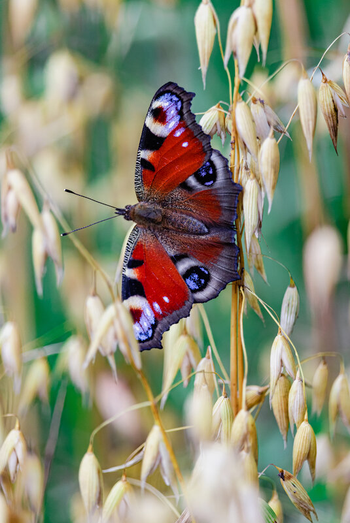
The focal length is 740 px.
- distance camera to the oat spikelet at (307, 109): 15cm
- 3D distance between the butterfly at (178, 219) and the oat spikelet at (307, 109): 4cm
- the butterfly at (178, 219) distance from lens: 17cm
